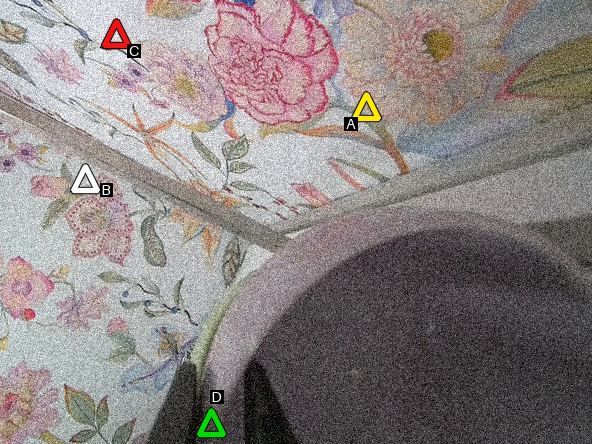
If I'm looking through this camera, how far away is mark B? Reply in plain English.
Approximately 62.2 centimeters.

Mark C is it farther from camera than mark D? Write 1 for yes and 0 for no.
1

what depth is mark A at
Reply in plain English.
Approximately 31.1 centimeters.

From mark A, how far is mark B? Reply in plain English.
Around 58.8 centimeters, point to point.

